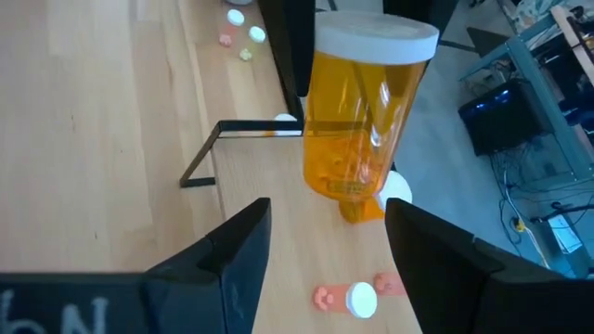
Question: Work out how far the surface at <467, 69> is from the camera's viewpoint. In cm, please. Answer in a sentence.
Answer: The surface at <467, 69> has a depth from the camera of 299.7 centimeters.

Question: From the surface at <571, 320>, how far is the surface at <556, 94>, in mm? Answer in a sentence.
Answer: A straight line from the surface at <571, 320> to the surface at <556, 94> would be 3050 millimeters long.

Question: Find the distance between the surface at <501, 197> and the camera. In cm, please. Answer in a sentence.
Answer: The estimated depth of the surface at <501, 197> from the camera is 242.8 centimeters.

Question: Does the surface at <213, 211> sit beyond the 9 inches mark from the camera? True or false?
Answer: True.

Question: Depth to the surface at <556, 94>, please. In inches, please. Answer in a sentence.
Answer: The surface at <556, 94> appears at a camera distance of 89.9 inches.

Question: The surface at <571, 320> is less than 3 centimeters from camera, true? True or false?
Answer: False.

